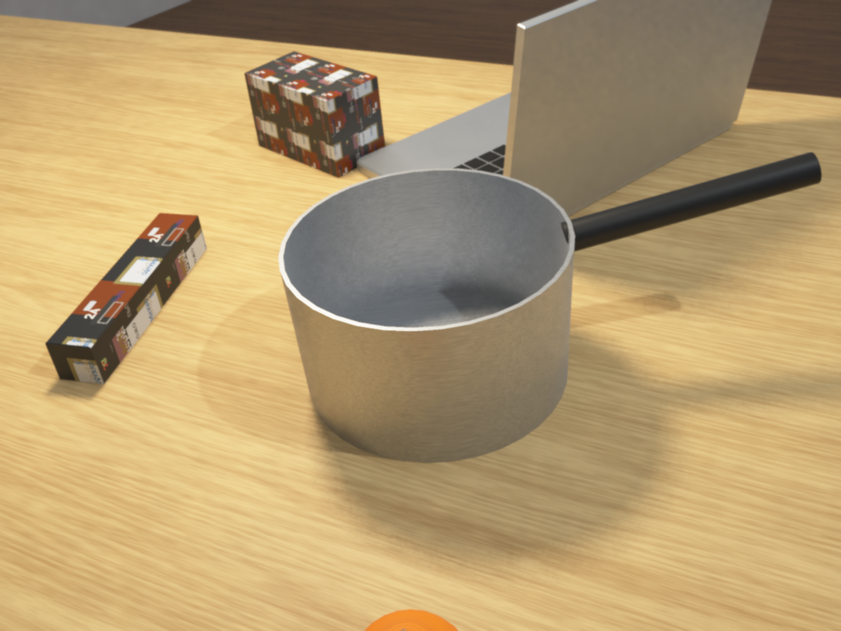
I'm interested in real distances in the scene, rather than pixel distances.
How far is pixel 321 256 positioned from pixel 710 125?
0.457m

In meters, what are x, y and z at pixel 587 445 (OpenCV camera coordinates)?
(0.112, 0.087, 0.623)

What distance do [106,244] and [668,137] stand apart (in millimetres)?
546

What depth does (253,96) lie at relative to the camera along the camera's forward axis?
0.982 meters

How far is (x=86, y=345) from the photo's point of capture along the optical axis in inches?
27.39

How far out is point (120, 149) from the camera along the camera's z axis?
3.429ft

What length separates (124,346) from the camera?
2.422ft

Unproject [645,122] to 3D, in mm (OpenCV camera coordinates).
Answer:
(206, -176, 848)

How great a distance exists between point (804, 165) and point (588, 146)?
8.92 inches

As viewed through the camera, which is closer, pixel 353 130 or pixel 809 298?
pixel 809 298

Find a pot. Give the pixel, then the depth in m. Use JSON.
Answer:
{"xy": [454, 275], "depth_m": 0.760}

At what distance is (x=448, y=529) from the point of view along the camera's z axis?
1.890 ft

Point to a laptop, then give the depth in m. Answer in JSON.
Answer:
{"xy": [599, 97], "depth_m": 0.778}

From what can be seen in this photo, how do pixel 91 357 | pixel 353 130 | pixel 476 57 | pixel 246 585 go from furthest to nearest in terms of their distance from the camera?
pixel 476 57
pixel 353 130
pixel 91 357
pixel 246 585

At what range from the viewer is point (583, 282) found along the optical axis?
0.772m

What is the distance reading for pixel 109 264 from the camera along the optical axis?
0.854 metres

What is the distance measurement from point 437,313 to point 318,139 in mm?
286

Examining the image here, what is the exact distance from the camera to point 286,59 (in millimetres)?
990

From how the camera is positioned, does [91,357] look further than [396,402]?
Yes
